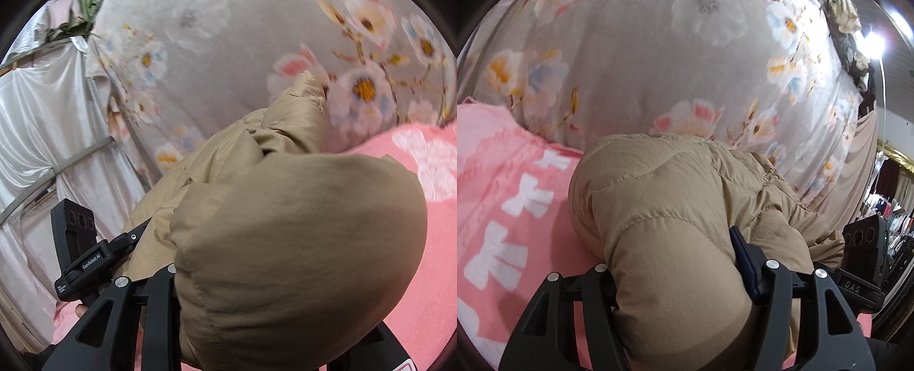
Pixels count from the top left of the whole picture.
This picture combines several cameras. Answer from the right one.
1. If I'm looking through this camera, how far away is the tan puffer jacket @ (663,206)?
The tan puffer jacket @ (663,206) sits about 8.9cm away.
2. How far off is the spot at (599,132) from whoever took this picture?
It's roughly 41.2cm from the lens.
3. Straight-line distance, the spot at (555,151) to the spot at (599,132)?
Just about 13.9cm.
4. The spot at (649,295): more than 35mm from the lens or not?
Yep.
